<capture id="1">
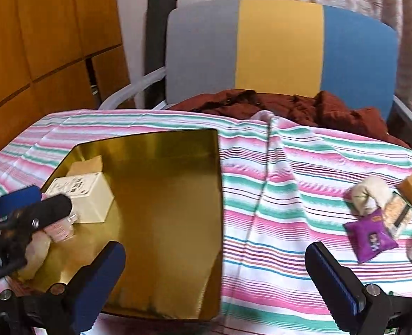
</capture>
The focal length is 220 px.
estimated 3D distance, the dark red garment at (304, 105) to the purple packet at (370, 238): 60.9 cm
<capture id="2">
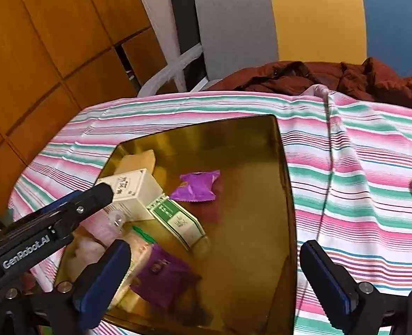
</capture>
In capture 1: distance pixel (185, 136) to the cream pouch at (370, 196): 29.4 cm
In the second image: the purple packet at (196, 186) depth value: 26.1 cm
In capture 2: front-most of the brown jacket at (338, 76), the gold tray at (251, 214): The gold tray
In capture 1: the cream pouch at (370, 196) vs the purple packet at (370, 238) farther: The cream pouch
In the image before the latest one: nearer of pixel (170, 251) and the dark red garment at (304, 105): Pixel (170, 251)
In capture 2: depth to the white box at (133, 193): 25.8 cm
